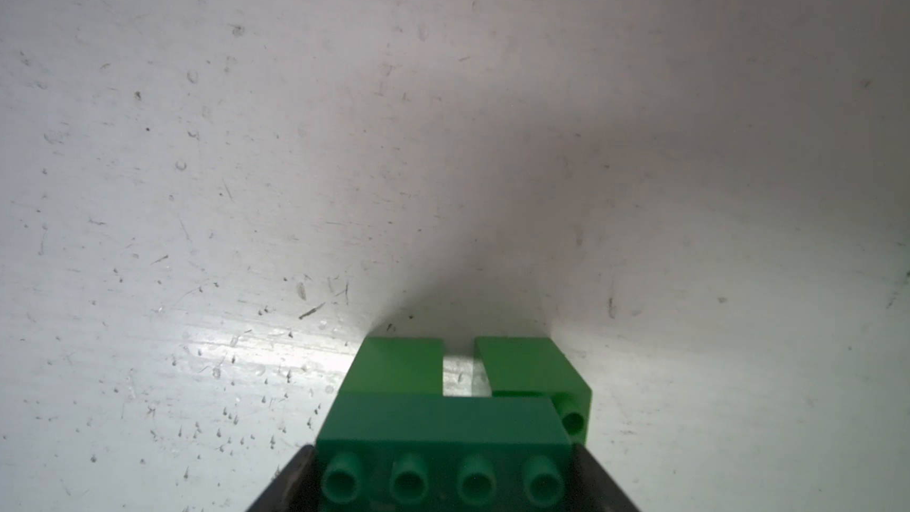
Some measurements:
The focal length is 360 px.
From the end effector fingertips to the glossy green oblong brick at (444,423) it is 1.5 cm.
